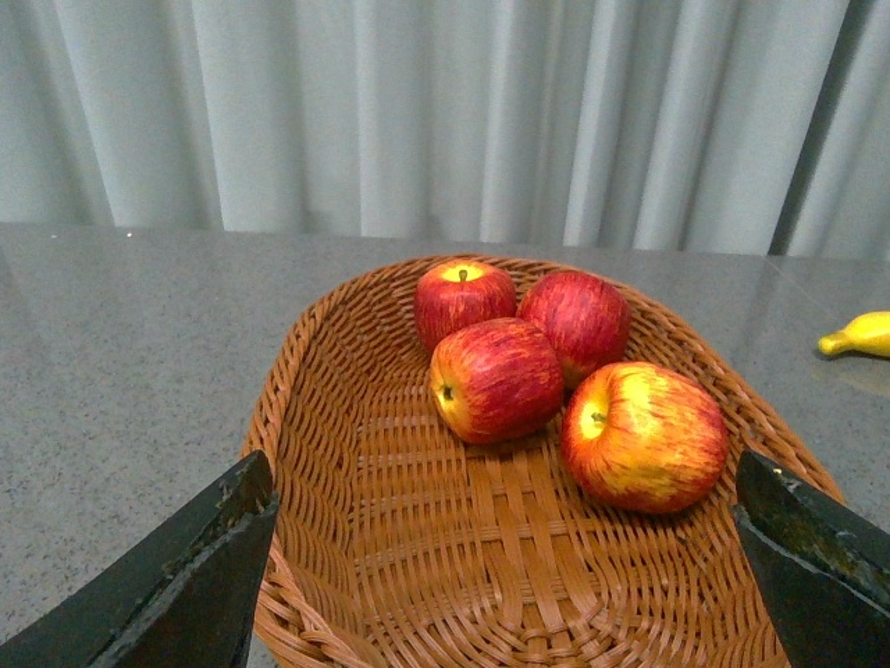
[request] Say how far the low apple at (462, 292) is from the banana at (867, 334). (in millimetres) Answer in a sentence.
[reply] Between the low apple at (462, 292) and the banana at (867, 334), the distance is 333 millimeters.
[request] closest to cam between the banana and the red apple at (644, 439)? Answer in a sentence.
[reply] From the camera's viewpoint, the closer of the banana and the red apple at (644, 439) is the red apple.
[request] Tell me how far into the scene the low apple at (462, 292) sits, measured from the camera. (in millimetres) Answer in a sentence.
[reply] The z-distance from the camera to the low apple at (462, 292) is 338 millimeters.
